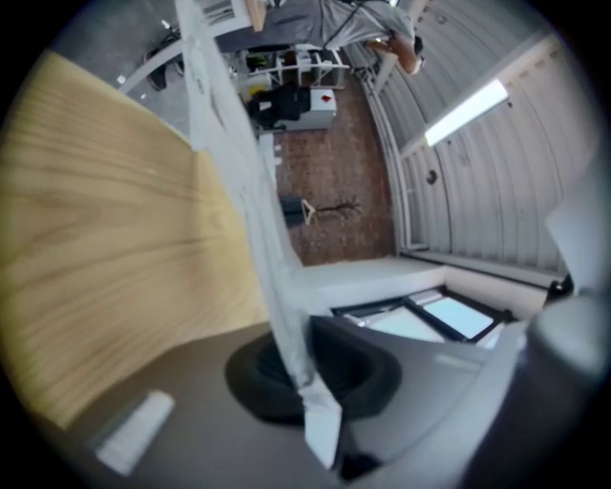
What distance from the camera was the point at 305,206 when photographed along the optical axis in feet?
7.281

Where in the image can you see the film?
[278, 286]

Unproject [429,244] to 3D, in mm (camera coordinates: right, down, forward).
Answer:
(2109, 1, 2054)

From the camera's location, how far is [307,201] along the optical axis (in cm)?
251.0

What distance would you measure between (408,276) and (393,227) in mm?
1404

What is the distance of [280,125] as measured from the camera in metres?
1.797

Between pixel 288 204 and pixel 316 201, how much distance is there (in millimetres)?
562

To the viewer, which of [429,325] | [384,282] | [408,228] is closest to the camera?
[429,325]

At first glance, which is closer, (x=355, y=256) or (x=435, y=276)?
(x=435, y=276)

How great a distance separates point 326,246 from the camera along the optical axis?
2560 mm

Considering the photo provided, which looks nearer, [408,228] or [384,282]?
[384,282]

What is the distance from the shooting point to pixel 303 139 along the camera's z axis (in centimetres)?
242.1

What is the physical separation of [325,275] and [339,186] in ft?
5.382

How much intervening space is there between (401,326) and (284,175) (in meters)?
2.812

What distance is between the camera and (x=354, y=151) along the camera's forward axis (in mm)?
2449

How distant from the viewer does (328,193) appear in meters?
2.504

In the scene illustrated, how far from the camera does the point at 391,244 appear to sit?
2.572 meters

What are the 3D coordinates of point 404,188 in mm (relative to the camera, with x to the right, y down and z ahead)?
(1649, -959, 2084)
